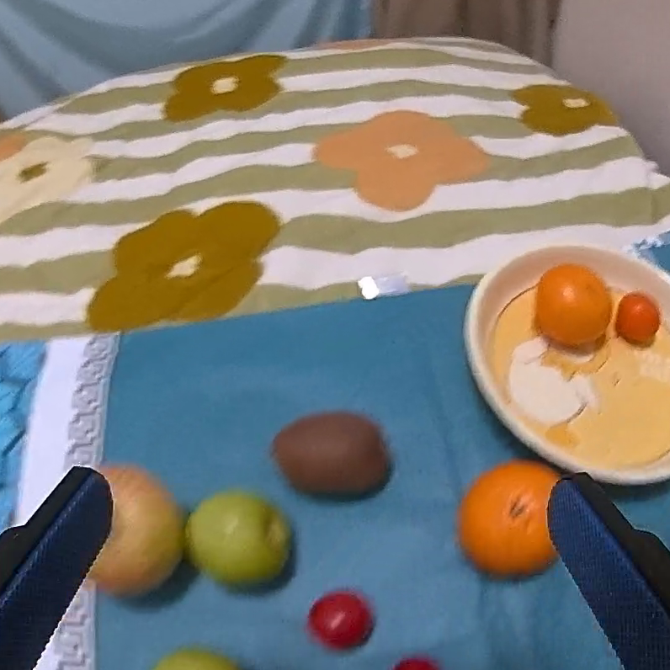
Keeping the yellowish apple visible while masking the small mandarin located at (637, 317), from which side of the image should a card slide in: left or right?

Right.

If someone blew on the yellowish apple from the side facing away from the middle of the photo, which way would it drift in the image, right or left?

Right.

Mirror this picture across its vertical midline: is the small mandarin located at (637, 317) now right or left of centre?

Left.

